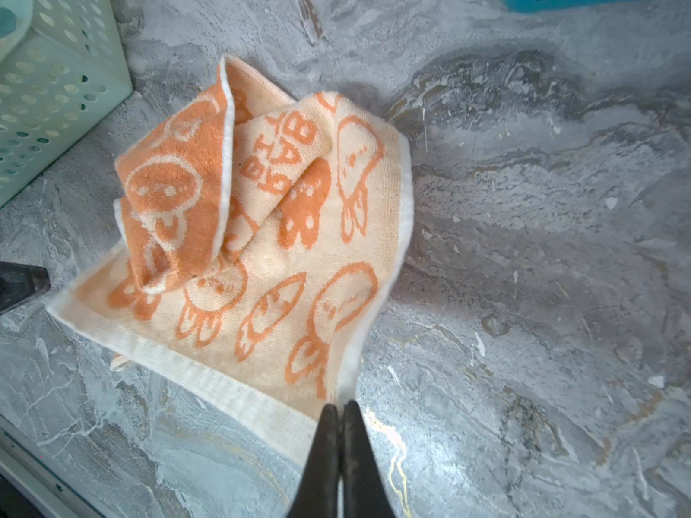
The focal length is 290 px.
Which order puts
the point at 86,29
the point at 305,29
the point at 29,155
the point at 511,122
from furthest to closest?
the point at 29,155 > the point at 86,29 > the point at 305,29 > the point at 511,122

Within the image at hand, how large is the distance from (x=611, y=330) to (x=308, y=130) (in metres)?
0.199

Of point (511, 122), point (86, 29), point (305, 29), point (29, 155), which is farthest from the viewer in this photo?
point (29, 155)

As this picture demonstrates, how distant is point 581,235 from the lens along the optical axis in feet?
0.523

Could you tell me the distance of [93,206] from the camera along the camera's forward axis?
0.281 meters

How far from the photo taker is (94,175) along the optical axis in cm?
28.3

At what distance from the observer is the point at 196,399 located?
9.16 inches

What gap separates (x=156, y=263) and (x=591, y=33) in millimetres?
289

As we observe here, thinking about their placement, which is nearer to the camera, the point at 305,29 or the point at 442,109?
the point at 442,109

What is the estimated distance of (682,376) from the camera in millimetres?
145

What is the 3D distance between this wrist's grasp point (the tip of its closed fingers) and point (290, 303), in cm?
10.0

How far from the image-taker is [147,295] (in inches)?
8.19

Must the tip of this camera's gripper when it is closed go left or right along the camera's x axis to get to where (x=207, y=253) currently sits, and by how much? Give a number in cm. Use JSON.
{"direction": "left", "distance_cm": 8.8}

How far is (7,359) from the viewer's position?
0.314m

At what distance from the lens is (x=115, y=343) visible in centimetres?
19.5

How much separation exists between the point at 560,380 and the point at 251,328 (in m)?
0.181

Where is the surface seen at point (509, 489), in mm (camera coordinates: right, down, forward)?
(91, 120, 165)

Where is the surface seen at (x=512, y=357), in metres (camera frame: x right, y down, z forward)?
(0.095, 0.052, 0.167)

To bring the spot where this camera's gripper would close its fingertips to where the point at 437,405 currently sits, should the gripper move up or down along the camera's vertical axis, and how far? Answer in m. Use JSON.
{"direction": "down", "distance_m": 0.034}

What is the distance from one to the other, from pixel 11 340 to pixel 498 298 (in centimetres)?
48.7

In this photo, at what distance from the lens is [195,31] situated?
251mm

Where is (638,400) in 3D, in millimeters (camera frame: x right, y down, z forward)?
(147, 66, 150)

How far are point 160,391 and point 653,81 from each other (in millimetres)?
383

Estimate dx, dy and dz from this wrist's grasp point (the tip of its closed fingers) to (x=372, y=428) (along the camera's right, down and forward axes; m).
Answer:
(0.021, 0.054, 0.094)

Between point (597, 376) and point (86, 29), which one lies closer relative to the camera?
point (597, 376)

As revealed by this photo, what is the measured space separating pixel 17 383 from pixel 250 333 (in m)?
0.326
